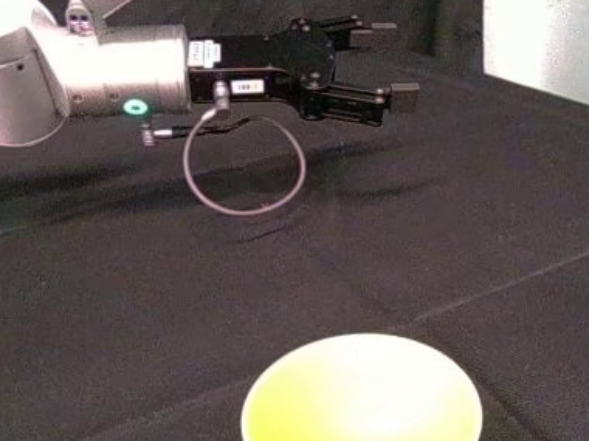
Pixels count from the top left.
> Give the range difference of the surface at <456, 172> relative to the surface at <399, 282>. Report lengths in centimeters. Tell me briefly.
The front-to-back separation from the surface at <399, 282> back to the surface at <456, 172> is 13.4 cm.
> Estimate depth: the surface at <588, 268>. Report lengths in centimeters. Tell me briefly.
From where the picture was taken, the surface at <588, 268> is about 34.8 cm away.
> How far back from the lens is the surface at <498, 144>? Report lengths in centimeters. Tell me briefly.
Seen from the camera, the surface at <498, 144> lies at a depth of 53.7 cm.
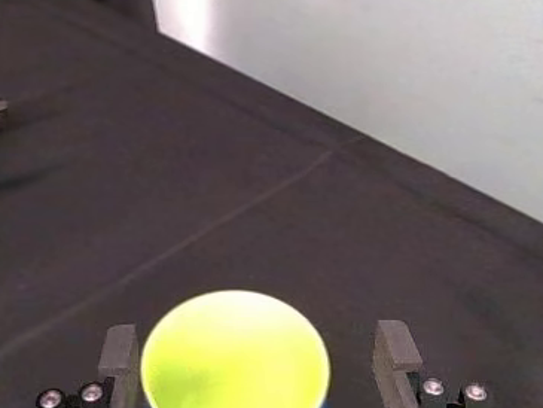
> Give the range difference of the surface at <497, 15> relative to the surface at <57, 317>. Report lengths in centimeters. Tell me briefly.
The front-to-back separation from the surface at <57, 317> back to the surface at <497, 15> is 30.9 cm.
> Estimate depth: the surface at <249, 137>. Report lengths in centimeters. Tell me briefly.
From where the picture was taken, the surface at <249, 137> is about 50.7 cm away.
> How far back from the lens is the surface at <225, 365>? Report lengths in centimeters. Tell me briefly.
Seen from the camera, the surface at <225, 365> lies at a depth of 23.7 cm.
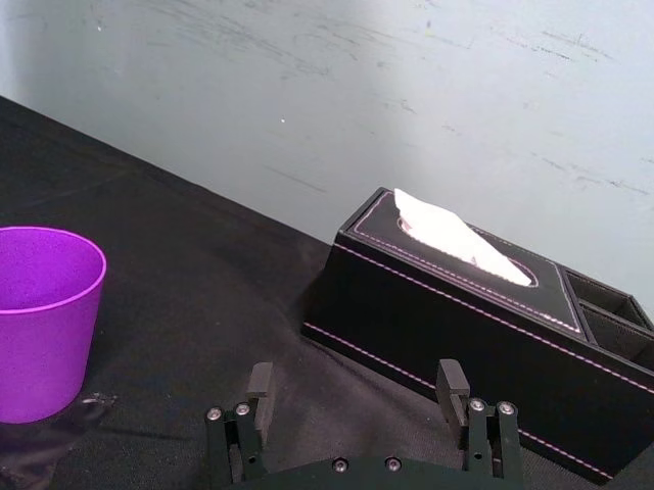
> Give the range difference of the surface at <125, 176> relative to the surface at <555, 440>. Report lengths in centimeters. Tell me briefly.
The front-to-back separation from the surface at <555, 440> back to the surface at <125, 176> is 16.7 cm.
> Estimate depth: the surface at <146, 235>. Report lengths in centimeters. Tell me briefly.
From where the picture was taken, the surface at <146, 235> is about 35.8 cm away.
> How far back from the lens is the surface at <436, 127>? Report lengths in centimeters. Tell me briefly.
Seen from the camera, the surface at <436, 127> lies at a depth of 60.4 cm.
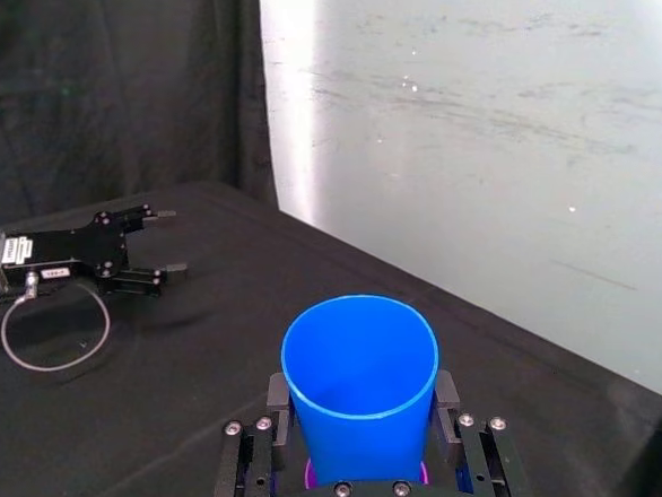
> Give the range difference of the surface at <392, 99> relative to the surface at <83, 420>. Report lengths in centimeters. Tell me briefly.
The front-to-back separation from the surface at <83, 420> back to the surface at <392, 99> is 48.0 cm.
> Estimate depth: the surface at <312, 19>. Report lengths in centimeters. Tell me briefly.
From where the picture was taken, the surface at <312, 19> is about 94.3 cm away.
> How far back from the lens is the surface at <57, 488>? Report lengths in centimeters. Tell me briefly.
Seen from the camera, the surface at <57, 488> lies at a depth of 31.1 cm.
